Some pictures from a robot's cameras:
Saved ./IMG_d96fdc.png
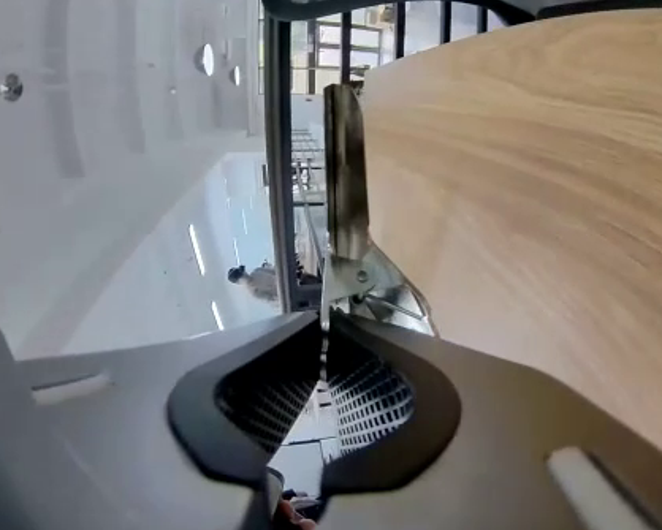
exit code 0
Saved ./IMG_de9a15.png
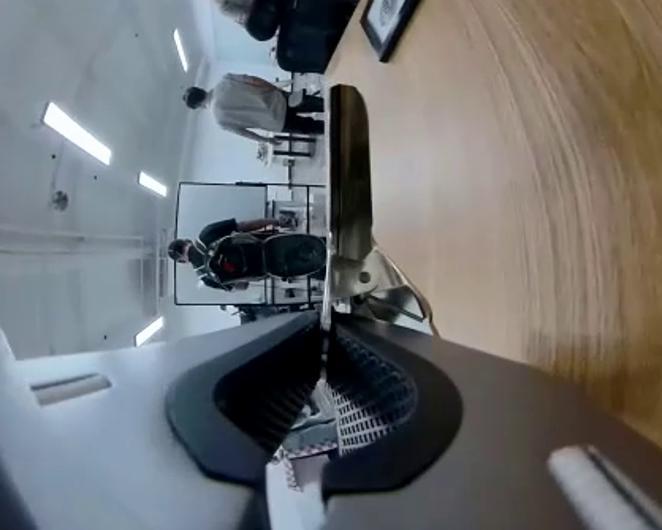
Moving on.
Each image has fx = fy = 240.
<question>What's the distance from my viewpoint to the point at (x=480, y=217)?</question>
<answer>approx. 19.0 cm</answer>
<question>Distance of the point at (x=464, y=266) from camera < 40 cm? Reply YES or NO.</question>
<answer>YES</answer>
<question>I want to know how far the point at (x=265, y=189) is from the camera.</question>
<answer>approx. 229.2 cm</answer>
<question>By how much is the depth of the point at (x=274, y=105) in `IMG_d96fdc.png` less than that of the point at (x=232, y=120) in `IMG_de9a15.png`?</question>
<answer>108.7 cm</answer>
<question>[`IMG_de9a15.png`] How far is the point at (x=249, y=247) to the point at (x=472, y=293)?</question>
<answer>approx. 169.0 cm</answer>
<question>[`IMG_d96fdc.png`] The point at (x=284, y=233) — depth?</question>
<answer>approx. 82.3 cm</answer>
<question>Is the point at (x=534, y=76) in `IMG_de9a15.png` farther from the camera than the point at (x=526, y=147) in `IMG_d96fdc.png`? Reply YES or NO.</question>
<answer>NO</answer>
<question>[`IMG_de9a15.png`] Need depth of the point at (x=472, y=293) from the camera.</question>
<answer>approx. 20.6 cm</answer>
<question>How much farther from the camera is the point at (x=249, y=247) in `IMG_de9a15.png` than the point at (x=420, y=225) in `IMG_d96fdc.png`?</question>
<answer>133.5 cm</answer>
